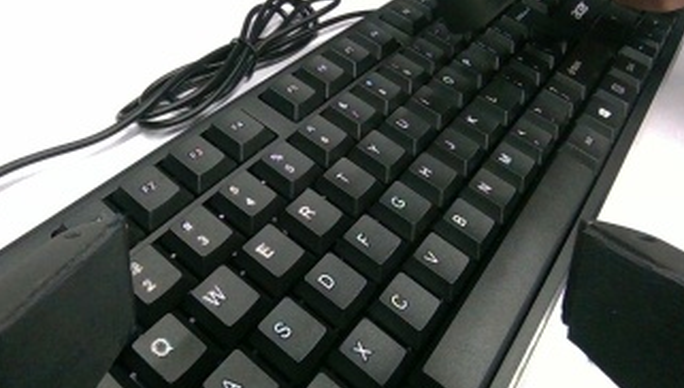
From the viewpoint of this shot, is the keyboard at (388, 237) under 90mm away? Answer in JSON. -> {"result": false}
If I'm looking through this camera, how far away is point (533, 73) (mm)? Answer in JSON. -> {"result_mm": 215}
How far away from the viewer does point (141, 97) sit (mm)? Answer in JSON. -> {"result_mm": 182}
Of point (529, 33) and point (86, 344), which sits deeper in the scene? Answer in JSON. -> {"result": "point (529, 33)"}
In three-dimensional space, how far apart are point (529, 33) and point (103, 325) (mm)? Answer in JSON. -> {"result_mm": 236}
